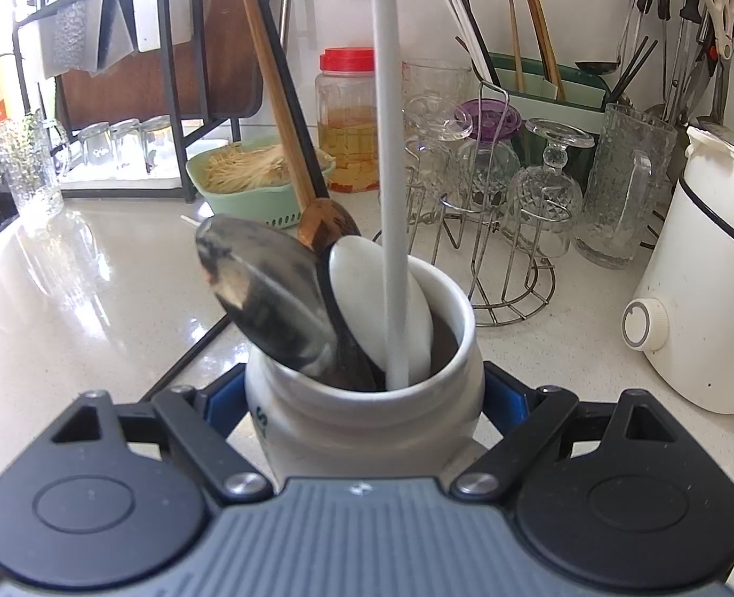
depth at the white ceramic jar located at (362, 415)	0.09 metres
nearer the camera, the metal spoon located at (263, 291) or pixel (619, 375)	The metal spoon located at (263, 291)
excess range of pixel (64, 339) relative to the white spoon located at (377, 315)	0.16 metres
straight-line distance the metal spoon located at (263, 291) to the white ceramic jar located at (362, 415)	0.04 metres
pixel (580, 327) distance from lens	0.29 metres
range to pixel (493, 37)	0.40 metres
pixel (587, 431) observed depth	0.08 metres
